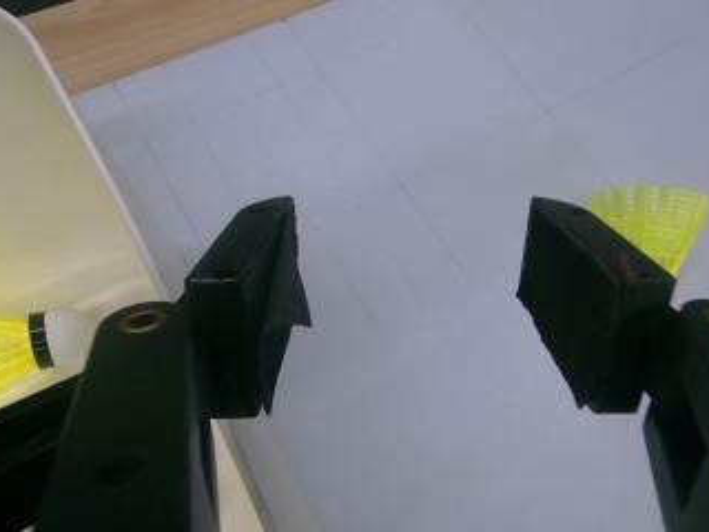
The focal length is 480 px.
Prompt: Say the depth of pixel column 176, row 89.
Response: 31.6 cm

Prompt: Find the distance between pixel column 395, row 371 and the camera.
Response: 25.7 cm

Prompt: Pixel column 422, row 488 is how far from the camera?
Response: 23.6 cm

Prompt: When you look at this photo, can you tell me which of the two, pixel column 537, row 293 or pixel column 282, row 457, is positioned farther away from the camera that took it?
Response: pixel column 282, row 457

Prompt: Pixel column 654, row 220 — depth?
Response: 23.9 cm

Prompt: What depth does the camera see pixel column 568, row 413 at?
Response: 25.1 cm

